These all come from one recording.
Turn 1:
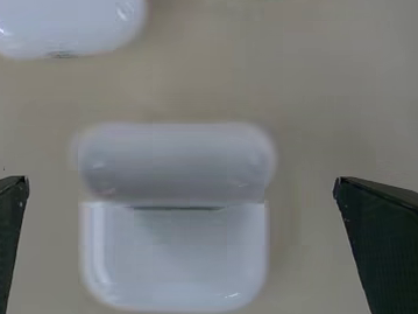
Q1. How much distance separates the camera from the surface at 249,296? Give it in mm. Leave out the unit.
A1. 111

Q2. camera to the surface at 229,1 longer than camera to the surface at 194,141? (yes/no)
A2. Yes

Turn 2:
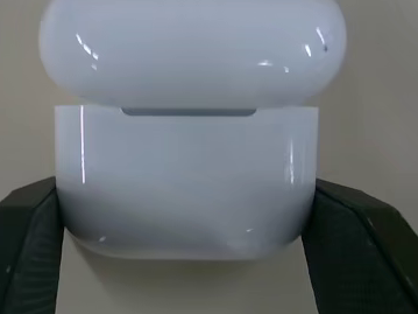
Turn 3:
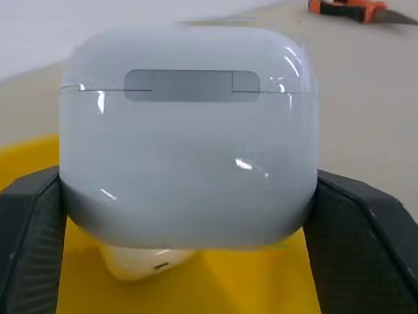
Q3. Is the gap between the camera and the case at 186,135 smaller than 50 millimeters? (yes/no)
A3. No

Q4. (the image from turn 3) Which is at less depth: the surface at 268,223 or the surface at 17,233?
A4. surface at 17,233

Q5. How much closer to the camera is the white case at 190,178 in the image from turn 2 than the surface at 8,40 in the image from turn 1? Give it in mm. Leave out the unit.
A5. 37

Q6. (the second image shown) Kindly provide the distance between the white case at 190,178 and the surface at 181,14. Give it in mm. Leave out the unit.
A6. 28

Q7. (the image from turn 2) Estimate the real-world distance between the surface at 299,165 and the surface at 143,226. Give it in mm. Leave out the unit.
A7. 30

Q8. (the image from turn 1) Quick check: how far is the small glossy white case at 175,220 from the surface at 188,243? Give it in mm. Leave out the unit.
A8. 7

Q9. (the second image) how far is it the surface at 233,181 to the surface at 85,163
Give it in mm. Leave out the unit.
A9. 27

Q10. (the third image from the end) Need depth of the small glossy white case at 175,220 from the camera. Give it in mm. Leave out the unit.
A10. 116

